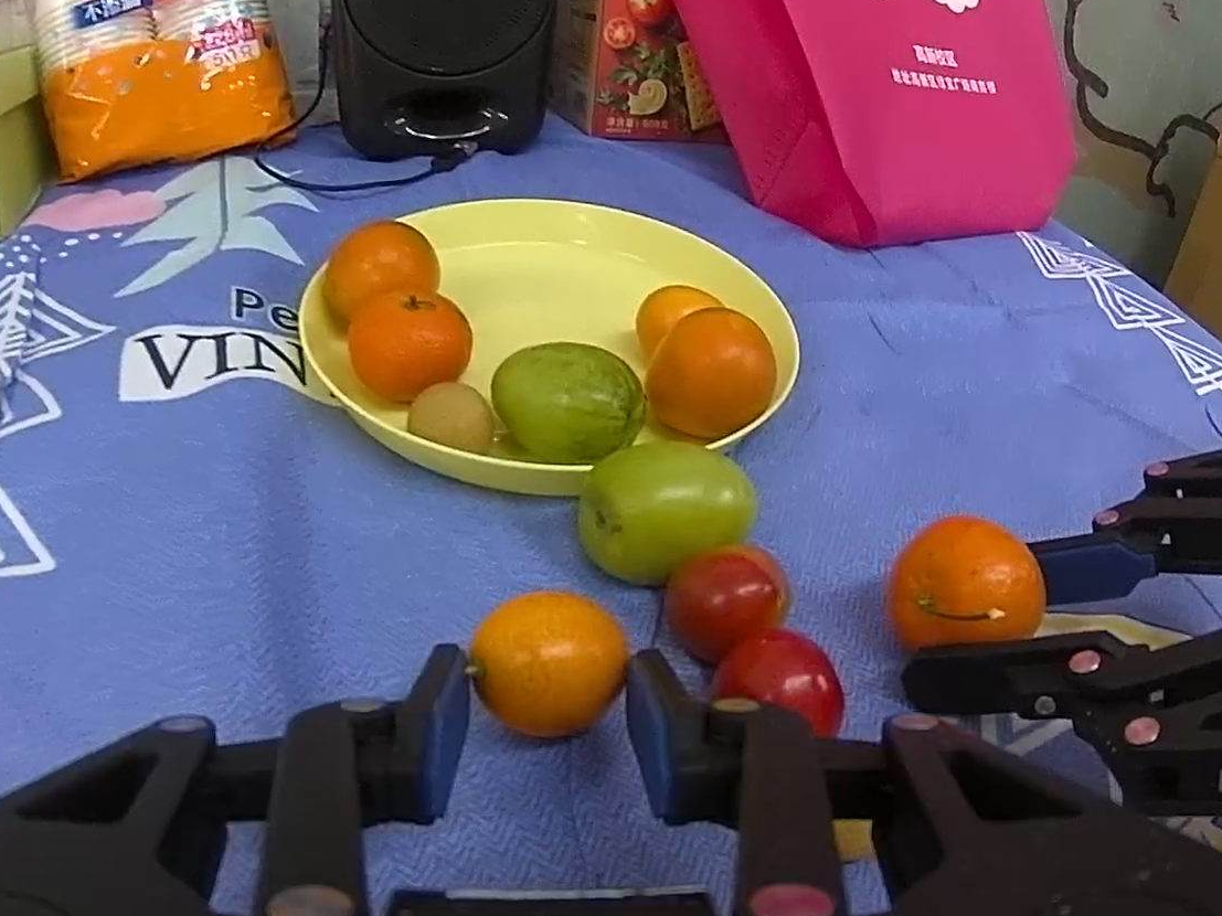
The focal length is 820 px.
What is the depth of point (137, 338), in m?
0.262
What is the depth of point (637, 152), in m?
0.450
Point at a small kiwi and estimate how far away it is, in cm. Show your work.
Pixel: (450, 415)
Opposite edges: (411, 404), (495, 425)
Size in the image = √((495 - 411)² + (425 - 404)²) = 87 px
True size ≈ 2.6 cm
Distance from the camera = focal length · true size / size in the image = 820 · 2.6 / 87 = 24.5 cm
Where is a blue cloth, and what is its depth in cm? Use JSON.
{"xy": [96, 621], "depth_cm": 18.1}
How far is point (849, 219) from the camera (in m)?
0.392
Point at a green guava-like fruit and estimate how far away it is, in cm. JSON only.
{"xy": [567, 402], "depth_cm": 23.4}
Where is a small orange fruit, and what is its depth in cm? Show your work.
Pixel: (550, 662)
Opposite edges: (495, 716), (603, 608)
Size in the image = √((603 - 495)² + (716 - 608)²) = 153 px
True size ≈ 3.0 cm
Distance from the camera = focal length · true size / size in the image = 820 · 3.0 / 153 = 16.1 cm
